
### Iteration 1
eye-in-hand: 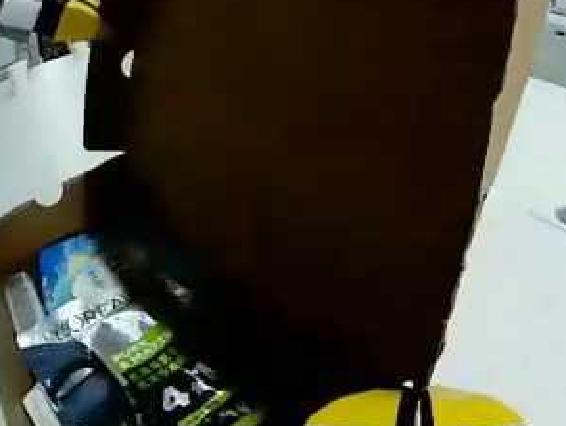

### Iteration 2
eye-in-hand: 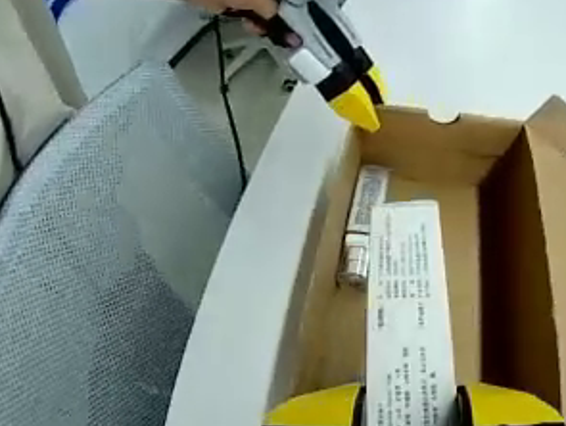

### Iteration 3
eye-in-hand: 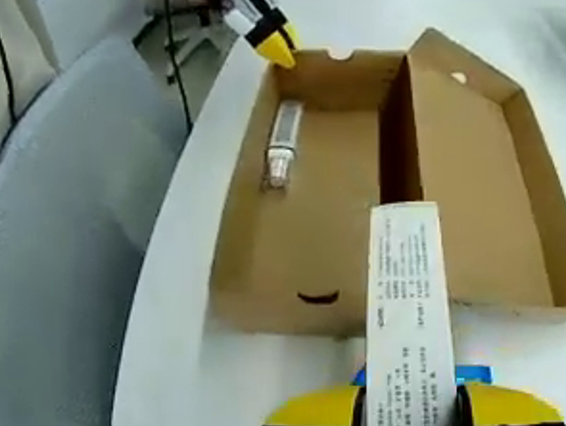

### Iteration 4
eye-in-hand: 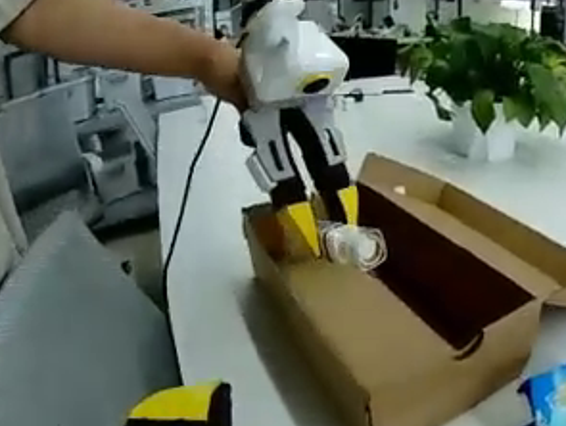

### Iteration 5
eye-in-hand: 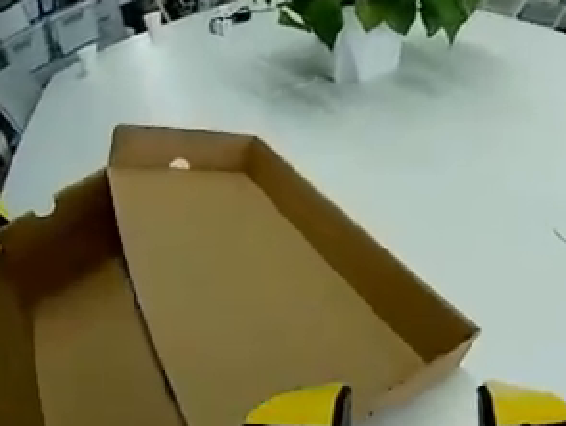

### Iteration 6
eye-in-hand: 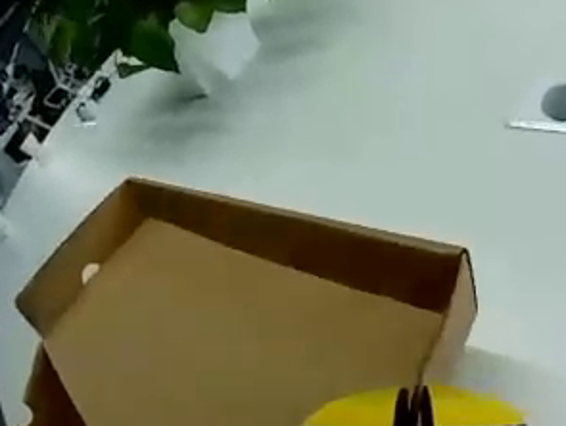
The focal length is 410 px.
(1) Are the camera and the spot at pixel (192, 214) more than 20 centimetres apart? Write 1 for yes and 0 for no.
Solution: 1
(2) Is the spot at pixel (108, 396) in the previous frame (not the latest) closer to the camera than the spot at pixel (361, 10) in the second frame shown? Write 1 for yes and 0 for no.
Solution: 1
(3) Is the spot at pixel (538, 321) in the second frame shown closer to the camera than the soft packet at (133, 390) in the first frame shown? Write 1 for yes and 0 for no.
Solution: 0
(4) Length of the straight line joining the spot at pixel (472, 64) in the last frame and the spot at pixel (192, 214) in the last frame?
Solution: roughly 25.9 centimetres
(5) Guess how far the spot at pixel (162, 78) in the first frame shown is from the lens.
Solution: roughly 24.9 centimetres
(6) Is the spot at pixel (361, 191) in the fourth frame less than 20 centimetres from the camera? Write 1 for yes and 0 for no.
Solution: 0
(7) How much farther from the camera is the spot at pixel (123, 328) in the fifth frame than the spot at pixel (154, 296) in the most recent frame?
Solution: 5.8 centimetres
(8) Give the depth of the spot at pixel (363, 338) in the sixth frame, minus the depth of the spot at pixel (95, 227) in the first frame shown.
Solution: -15.7 centimetres
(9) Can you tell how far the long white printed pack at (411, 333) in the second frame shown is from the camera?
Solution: roughly 11.5 centimetres
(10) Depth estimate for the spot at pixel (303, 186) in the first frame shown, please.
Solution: roughly 16.0 centimetres
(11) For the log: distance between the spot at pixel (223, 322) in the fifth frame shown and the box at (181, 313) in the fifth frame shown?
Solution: roughly 2.4 centimetres
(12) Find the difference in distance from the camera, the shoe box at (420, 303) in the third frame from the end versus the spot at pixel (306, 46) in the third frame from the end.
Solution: roughly 11.0 centimetres
